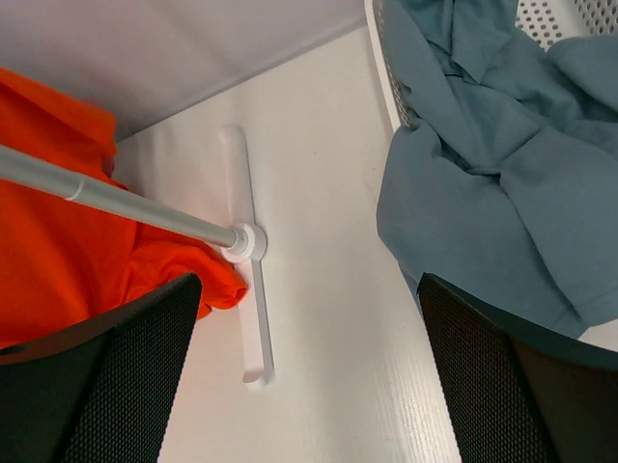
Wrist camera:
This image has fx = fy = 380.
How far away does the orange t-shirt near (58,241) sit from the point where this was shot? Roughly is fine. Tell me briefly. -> 500 mm or so.
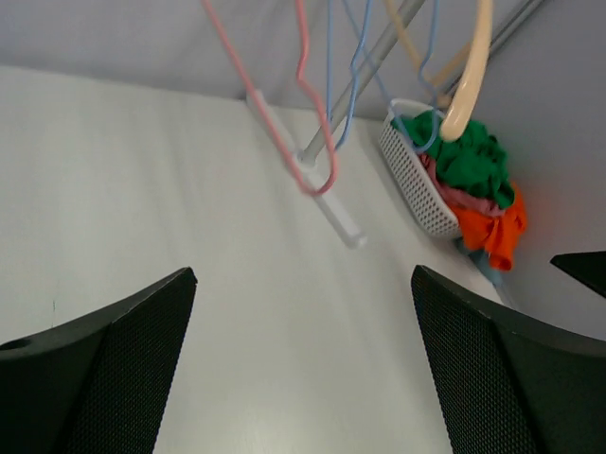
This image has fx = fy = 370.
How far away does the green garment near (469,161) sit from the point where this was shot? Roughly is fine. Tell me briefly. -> 698 mm or so.
